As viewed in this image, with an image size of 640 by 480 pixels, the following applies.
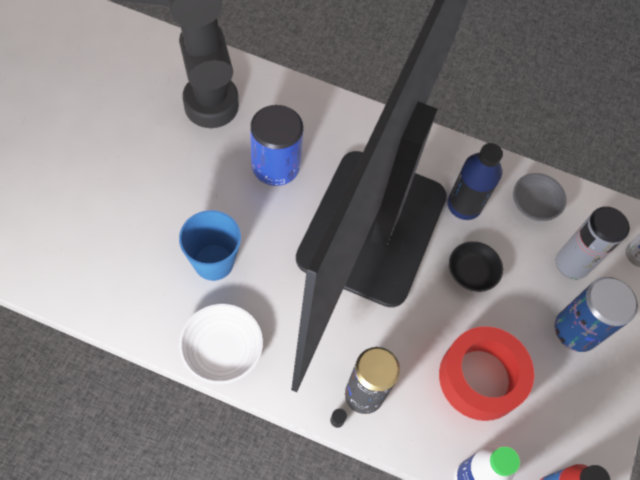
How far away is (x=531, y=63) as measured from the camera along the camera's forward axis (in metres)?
2.260

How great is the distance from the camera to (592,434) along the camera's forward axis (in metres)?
0.971

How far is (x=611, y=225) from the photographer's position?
3.134 ft

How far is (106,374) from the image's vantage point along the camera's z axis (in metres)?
1.760

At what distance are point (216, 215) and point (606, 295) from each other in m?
0.516

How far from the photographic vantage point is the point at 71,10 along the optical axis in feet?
3.994

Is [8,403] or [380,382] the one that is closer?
[380,382]

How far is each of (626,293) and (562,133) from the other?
4.347 ft

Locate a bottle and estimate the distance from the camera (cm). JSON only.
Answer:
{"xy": [489, 465], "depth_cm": 81.9}

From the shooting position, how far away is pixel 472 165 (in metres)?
1.001

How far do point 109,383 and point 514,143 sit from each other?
1.294 metres

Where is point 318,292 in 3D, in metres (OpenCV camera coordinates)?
(-0.001, 0.044, 0.615)

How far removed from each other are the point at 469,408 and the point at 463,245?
241 mm

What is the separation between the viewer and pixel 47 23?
1203mm

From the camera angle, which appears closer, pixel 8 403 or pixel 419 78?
pixel 419 78

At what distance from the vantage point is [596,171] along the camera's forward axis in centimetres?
210.5

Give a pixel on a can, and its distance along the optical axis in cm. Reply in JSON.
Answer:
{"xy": [592, 242], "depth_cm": 96.8}

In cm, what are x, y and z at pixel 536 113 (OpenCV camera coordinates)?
(64.5, -37.7, 217.9)

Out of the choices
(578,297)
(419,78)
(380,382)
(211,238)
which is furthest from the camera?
(211,238)
